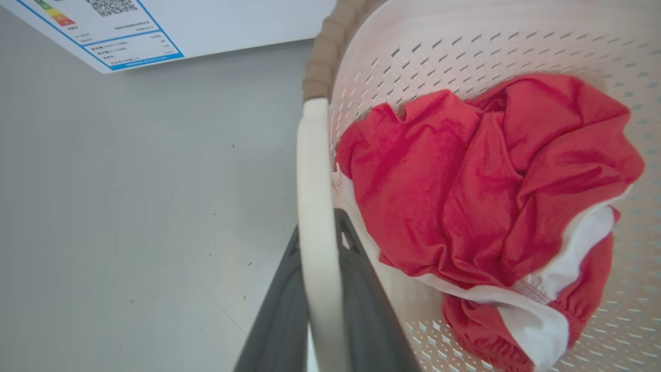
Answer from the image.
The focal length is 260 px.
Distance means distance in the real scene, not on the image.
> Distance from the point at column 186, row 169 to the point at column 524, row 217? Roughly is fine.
28 centimetres
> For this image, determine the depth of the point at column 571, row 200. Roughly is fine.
16 centimetres
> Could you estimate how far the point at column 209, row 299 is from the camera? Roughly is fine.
24 centimetres
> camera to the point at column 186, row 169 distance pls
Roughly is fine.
24 centimetres
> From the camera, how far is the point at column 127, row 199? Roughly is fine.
24 centimetres
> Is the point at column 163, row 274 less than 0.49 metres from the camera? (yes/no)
Yes
